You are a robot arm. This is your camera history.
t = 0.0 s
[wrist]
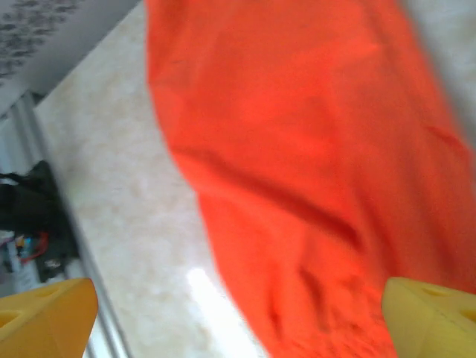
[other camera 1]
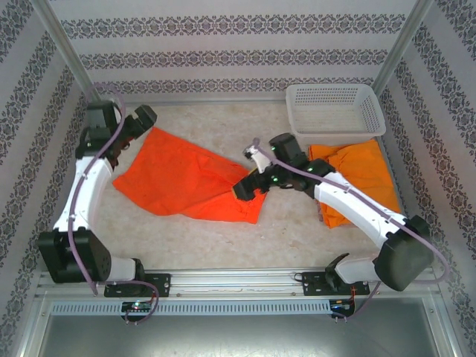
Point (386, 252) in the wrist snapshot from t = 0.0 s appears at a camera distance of 208 millimetres.
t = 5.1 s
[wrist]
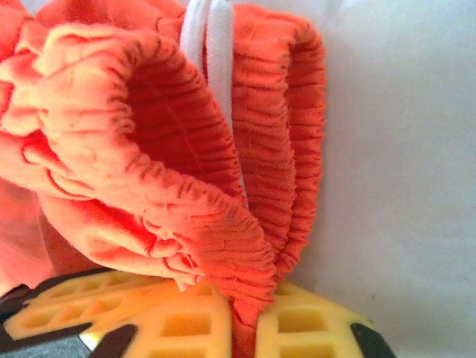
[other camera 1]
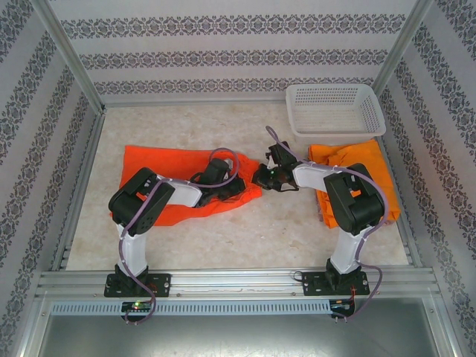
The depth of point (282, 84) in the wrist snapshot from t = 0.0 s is 322 millimetres.
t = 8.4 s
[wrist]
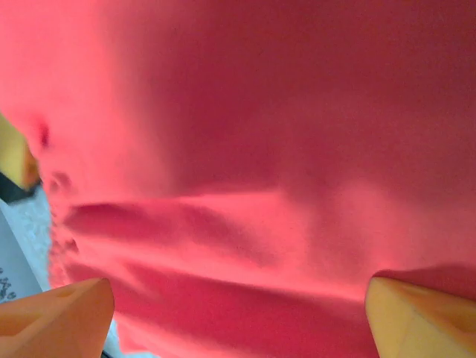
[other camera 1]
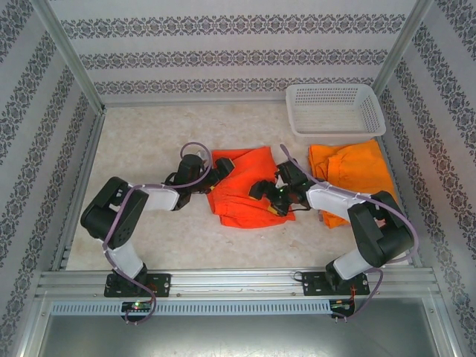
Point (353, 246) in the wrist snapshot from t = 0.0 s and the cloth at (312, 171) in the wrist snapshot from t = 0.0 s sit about 77 millimetres from each other.
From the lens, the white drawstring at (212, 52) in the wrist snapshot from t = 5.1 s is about 67 millimetres away.
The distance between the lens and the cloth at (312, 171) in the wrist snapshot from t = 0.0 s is 266 millimetres.
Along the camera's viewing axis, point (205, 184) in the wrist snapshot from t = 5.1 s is 62 millimetres out.
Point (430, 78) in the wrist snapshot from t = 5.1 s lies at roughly 63 millimetres from the camera.
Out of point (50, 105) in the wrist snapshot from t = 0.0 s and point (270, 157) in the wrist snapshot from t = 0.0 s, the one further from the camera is point (50, 105) in the wrist snapshot from t = 0.0 s.
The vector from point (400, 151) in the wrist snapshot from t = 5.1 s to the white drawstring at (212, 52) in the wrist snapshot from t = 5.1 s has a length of 50 millimetres.
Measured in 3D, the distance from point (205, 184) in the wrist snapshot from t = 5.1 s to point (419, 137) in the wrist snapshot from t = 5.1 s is 50 millimetres.
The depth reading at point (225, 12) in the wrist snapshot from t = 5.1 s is 66 millimetres.
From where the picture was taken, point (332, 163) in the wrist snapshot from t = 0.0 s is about 262 millimetres away.
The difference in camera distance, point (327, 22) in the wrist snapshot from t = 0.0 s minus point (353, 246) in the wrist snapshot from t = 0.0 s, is 100 millimetres.
